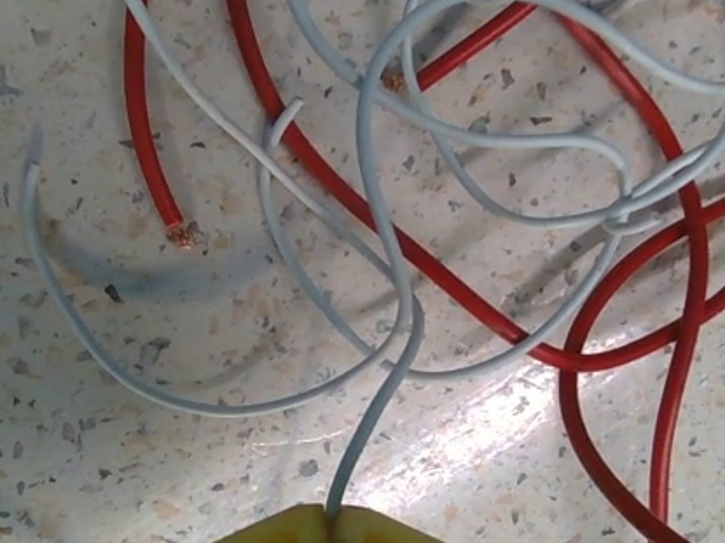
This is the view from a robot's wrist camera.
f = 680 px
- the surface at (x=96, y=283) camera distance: 0.113 m
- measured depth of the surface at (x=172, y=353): 0.118 m
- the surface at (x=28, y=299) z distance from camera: 0.111 m
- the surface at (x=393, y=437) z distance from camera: 0.130 m
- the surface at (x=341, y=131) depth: 0.120 m
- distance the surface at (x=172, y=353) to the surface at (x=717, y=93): 0.113 m
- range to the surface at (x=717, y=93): 0.134 m
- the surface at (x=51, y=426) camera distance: 0.115 m
